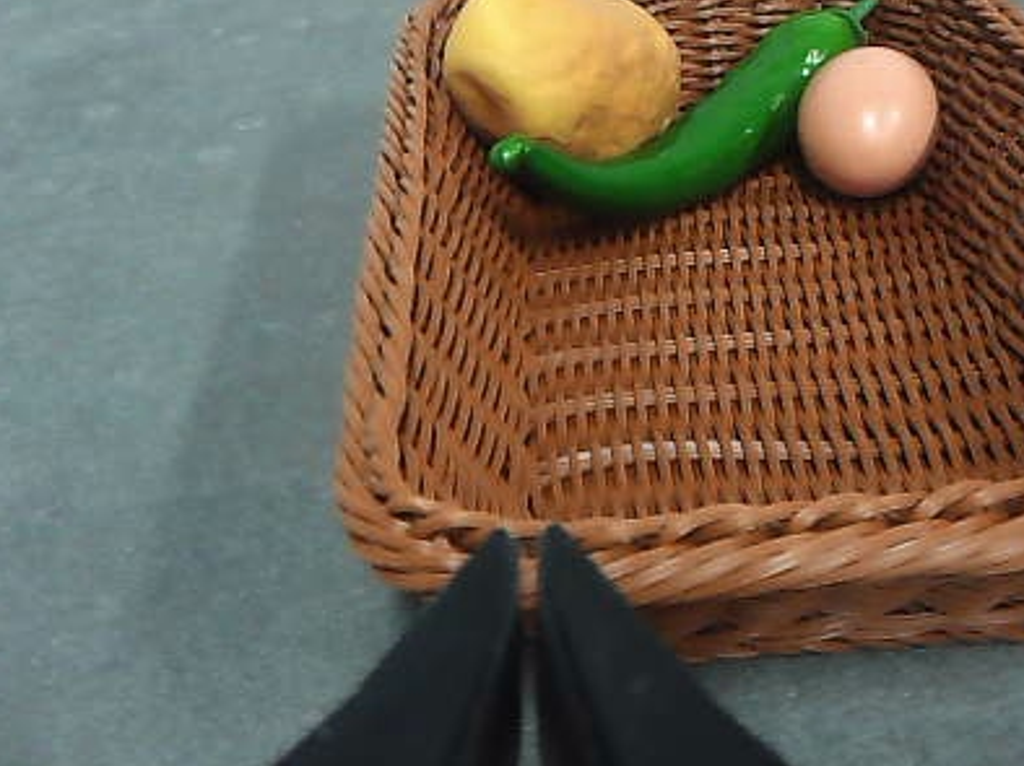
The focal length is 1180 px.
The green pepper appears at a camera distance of 38.1 cm.
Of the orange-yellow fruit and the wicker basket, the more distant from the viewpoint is the orange-yellow fruit.
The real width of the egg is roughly 4.1 cm.
